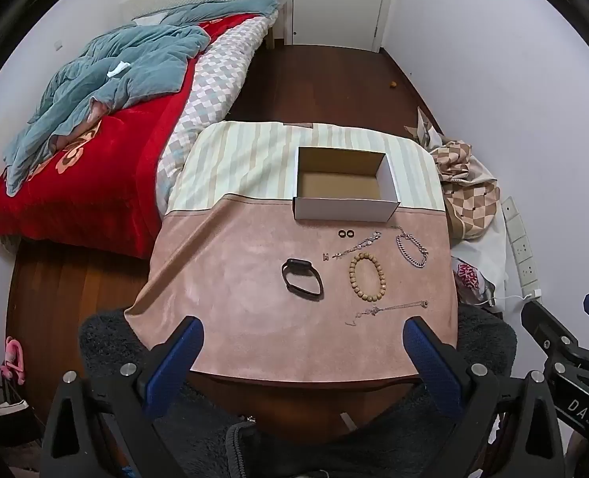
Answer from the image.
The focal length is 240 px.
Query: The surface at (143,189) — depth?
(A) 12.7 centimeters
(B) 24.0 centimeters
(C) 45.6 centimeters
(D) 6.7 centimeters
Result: C
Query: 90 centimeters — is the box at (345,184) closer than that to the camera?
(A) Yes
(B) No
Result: A
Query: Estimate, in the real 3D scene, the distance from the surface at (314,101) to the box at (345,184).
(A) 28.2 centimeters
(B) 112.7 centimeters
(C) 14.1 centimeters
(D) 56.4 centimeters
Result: B
